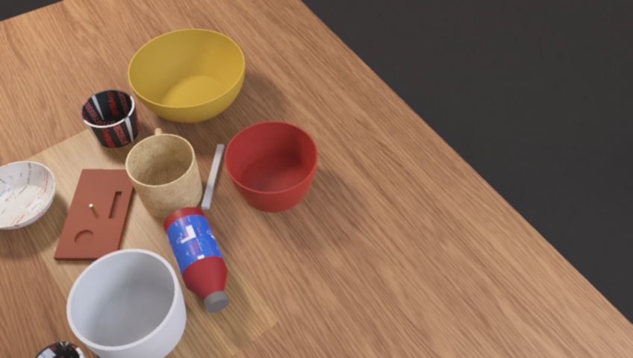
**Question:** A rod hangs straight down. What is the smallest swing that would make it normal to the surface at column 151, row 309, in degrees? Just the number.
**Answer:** 0

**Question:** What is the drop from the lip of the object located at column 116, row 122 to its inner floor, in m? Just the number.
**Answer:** 0.05

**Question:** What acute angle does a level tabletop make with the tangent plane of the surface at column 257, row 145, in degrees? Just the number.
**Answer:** 77

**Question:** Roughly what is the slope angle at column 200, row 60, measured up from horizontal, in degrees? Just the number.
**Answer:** 53

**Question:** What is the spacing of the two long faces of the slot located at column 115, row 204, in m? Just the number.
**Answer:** 0.01

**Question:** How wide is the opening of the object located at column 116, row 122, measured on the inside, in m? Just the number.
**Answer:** 0.08

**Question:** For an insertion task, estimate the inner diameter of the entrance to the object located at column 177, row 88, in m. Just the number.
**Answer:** 0.19

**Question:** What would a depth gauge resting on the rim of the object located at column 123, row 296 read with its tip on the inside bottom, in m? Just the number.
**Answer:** 0.08

